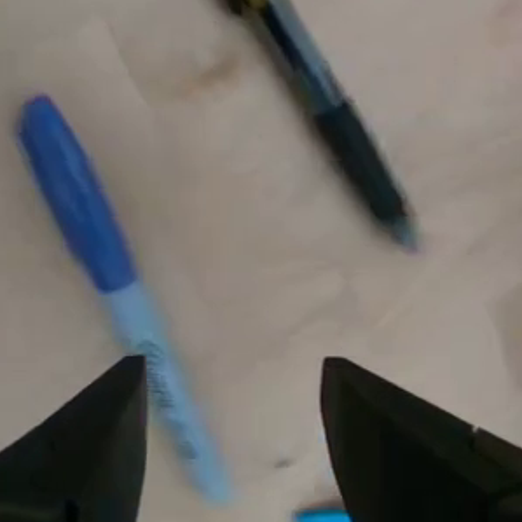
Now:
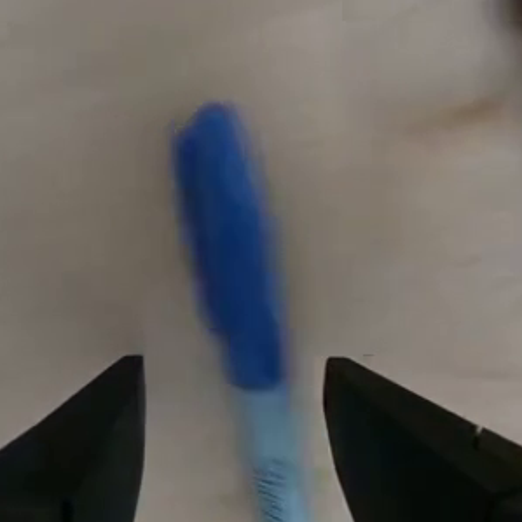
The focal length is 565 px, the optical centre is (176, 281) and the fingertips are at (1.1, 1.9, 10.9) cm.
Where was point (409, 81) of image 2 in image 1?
[166, 59]
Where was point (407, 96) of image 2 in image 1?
[167, 70]
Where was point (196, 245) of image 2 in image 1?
[47, 198]
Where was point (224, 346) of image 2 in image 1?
[85, 267]
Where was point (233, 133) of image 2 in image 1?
[52, 117]
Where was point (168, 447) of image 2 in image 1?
[52, 336]
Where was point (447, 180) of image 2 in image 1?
[211, 121]
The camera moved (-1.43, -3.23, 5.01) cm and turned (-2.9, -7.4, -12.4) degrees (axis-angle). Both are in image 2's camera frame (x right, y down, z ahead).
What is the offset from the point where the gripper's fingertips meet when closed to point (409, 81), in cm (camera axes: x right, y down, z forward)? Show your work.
Same point in image 1: (166, 59)
Lens distortion: small
Corrected for the turn = (166, 59) rotated by (2.9, 7.4, 12.4) degrees = (292, 34)
Disparity in x = 292 − 409 = -117 px
Pixels from centre = 292 − 176 = 116 px
Depth = (focal length × move right − pixels from centre × move ahead) ÷ disparity = (565 × (-1.43) − 116 × 5.01) ÷ (-117) = (-807.95 − 581.16) ÷ (-117) = -1389.11 ÷ (-117) = 11.9 cm
Right of the camera = (x − centre x) × depth ÷ focal length = (409 − 176) × 11.9 ÷ 565 = 4.9 cm
Down from the camera = (y − centre y) × depth ÷ focal length = (81 − 281) × 11.9 ÷ 565 = -4.2 cm
From the fingertips = (right, down, depth) − fingertips = (4.9, -4.2, 11.9) − (1.1, 1.9, 10.9) = (3.8, -6.1, 1.0) cm
If I closed now, would that point be between the fingertips? no
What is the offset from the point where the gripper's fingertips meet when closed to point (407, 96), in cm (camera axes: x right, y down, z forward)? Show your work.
Same point in image 1: (167, 70)
Lens distortion: small
Corrected for the turn = (167, 70) rotated by (2.9, 7.4, 12.4) degrees = (291, 45)
Disparity in x = 291 − 407 = -116 px
Pixels from centre = 291 − 176 = 115 px
Depth = (focal length × move right − pixels from centre × move ahead) ÷ disparity = (565 × (-1.43) − 115 × 5.01) ÷ (-116) = (-807.95 − 576.15) ÷ (-116) = -1384.1 ÷ (-116) = 11.9 cm
Right of the camera = (x − centre x) × depth ÷ focal length = (407 − 176) × 11.9 ÷ 565 = 4.9 cm
Down from the camera = (y − centre y) × depth ÷ focal length = (96 − 281) × 11.9 ÷ 565 = -3.9 cm
From the fingertips = (right, down, depth) − fingertips = (4.9, -3.9, 11.9) − (1.1, 1.9, 10.9) = (3.8, -5.8, 1.0) cm
If I closed now, would that point be between the fingertips? no
